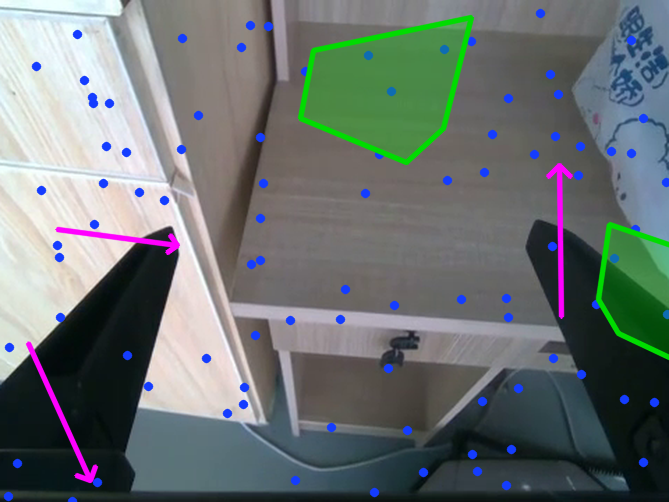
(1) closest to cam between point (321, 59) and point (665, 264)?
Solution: Point (665, 264).
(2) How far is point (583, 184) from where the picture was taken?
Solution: Around 51.5 cm.
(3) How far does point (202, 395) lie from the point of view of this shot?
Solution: Around 83.8 cm.
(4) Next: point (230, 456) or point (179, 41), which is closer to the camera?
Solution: Point (179, 41).
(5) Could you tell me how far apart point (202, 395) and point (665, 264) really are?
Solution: Around 73.0 cm.
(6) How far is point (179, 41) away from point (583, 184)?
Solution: Around 43.6 cm.
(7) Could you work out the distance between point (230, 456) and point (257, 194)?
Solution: Around 72.9 cm.
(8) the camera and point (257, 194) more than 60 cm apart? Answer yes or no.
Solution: No.
